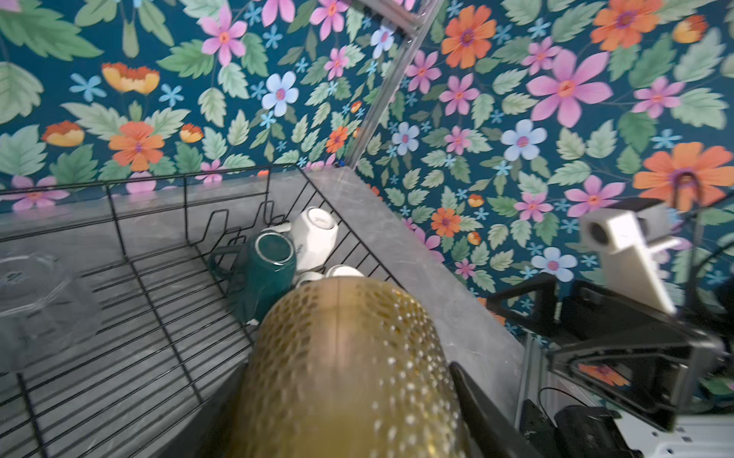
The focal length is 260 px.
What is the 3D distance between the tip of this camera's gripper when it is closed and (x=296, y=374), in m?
0.039

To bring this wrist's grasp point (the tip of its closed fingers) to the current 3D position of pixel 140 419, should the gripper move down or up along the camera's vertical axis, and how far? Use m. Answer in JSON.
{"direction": "down", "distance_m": 0.136}

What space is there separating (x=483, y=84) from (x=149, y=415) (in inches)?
32.69

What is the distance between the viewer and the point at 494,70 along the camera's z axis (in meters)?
0.606

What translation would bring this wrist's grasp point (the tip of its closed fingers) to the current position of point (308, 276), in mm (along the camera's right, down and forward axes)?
(-65, 11, 290)

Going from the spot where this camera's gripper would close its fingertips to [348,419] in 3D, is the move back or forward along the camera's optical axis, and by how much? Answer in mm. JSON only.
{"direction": "back", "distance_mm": 38}

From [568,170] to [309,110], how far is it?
0.610 meters

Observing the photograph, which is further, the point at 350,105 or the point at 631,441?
the point at 350,105

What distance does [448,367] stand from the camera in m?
0.079

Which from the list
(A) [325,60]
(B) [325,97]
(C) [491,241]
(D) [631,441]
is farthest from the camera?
(C) [491,241]

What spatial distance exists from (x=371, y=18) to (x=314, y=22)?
15.5cm

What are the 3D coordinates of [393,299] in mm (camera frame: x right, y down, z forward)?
(13, 20, 82)

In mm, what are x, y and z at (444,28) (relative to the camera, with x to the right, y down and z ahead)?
(234, -479, 644)

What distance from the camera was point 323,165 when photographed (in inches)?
32.22

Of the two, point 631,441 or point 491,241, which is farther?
point 491,241

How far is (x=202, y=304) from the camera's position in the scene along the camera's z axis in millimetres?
373

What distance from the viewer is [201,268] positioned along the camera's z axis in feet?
1.337

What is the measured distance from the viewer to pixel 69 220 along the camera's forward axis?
14.35 inches

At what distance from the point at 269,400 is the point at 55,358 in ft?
1.228

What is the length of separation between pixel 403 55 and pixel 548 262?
0.635m

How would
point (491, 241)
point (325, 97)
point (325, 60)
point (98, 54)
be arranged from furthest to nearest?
1. point (491, 241)
2. point (325, 97)
3. point (325, 60)
4. point (98, 54)

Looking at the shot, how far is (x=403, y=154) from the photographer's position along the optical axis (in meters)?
0.796

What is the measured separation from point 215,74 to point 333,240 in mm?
325

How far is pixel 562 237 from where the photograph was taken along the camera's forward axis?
612 millimetres

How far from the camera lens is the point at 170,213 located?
44.4cm

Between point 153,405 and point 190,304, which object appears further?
point 190,304

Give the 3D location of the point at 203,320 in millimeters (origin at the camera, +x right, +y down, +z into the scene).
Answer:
(-209, 116, 362)
